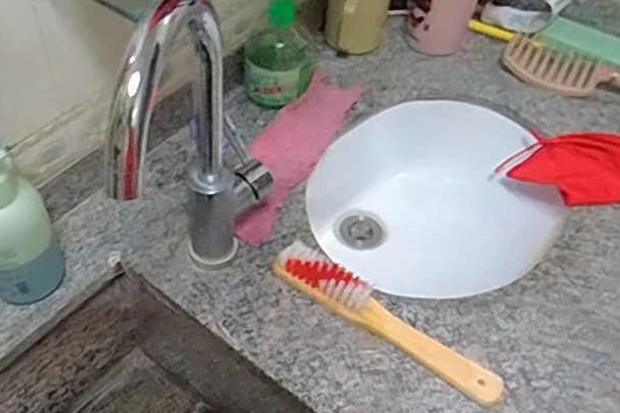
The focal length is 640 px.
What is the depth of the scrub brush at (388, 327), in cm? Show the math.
Opposite edges: (279, 252), (504, 394)
Real size parallel to the image plane ≈ 25.2 cm
Size in the image = √((504 - 279)² + (394 - 252)²) = 266 px
Depth = focal length × real size / size in the image = 640 × 25.2 / 266 = 60.6 cm
